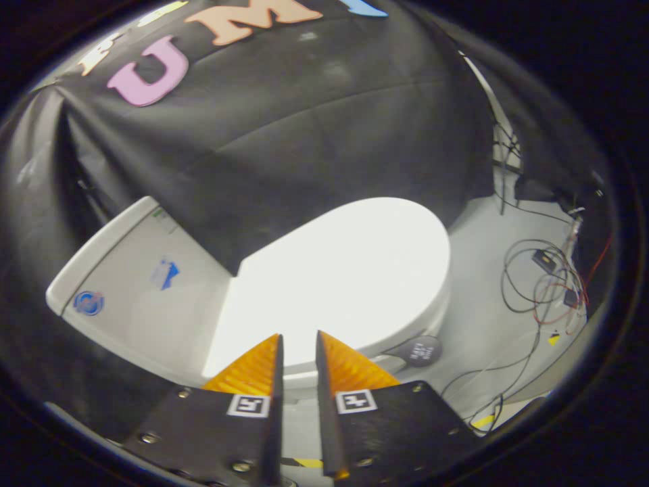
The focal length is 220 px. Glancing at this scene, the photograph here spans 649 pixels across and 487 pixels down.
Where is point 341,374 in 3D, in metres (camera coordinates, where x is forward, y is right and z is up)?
(0.088, 0.010, -0.071)

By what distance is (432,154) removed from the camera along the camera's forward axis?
24.37 inches

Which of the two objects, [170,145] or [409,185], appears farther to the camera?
[409,185]

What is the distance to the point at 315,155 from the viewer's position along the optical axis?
0.60 m

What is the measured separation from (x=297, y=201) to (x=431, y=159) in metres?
0.48

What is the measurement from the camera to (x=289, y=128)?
1.783 feet

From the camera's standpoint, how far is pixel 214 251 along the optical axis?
768 mm

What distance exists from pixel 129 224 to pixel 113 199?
0.37 metres

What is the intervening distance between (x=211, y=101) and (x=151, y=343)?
69.5 cm

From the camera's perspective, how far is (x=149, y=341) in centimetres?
22.3

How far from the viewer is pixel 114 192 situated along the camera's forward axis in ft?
1.43

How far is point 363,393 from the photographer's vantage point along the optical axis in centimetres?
6.6

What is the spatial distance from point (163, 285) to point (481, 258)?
0.97 metres

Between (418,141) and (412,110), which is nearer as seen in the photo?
(412,110)

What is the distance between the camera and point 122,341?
0.590ft

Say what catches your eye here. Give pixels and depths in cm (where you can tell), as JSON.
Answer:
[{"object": "cistern", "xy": [128, 285], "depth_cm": 23.3}, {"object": "closed toilet lid", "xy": [346, 270]}]

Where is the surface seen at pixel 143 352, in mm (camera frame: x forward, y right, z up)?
(204, -259, -183)
